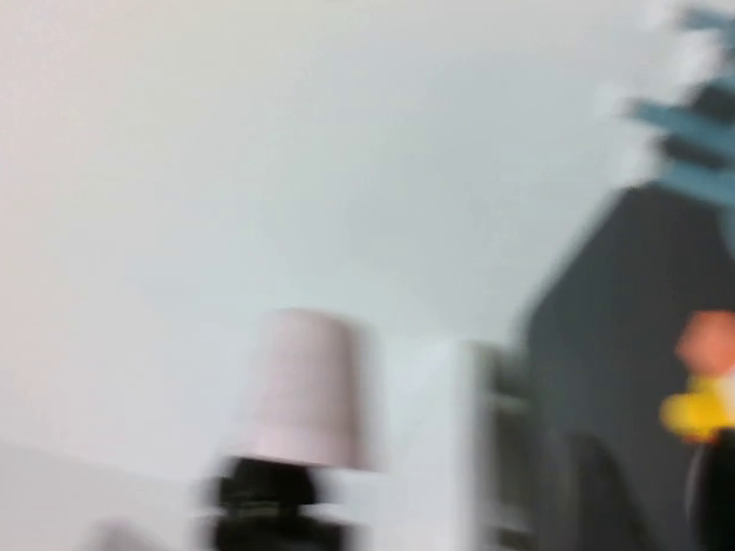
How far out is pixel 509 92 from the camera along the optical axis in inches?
23.19

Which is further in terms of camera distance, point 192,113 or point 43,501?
point 43,501

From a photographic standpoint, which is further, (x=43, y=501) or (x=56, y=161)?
(x=43, y=501)

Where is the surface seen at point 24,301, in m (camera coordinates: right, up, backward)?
(-0.455, -0.035, -0.941)

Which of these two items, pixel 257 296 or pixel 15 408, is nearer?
pixel 257 296

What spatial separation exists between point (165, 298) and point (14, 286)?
199 mm

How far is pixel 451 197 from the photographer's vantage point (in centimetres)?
69.9

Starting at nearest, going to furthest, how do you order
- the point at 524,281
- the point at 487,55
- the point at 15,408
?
the point at 487,55
the point at 524,281
the point at 15,408

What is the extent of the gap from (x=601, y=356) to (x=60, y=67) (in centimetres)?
52.2

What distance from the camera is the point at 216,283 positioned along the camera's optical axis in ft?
2.82

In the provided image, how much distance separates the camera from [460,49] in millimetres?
561

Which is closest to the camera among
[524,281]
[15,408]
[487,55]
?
[487,55]

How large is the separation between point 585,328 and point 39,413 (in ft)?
3.27

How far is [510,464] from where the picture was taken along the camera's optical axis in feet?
2.77

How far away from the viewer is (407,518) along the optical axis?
1015 mm

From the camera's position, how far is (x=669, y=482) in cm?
46.4

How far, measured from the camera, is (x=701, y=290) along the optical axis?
1.562 ft

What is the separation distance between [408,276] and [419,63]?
0.956ft

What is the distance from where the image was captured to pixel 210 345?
3.218 ft

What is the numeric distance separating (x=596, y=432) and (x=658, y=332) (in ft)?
0.34

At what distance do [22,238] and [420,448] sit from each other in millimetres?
595

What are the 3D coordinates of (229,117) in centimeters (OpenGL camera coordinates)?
(-12.6, 14.4, -64.6)

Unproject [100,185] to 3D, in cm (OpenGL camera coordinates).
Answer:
(-27.7, 9.3, -73.8)
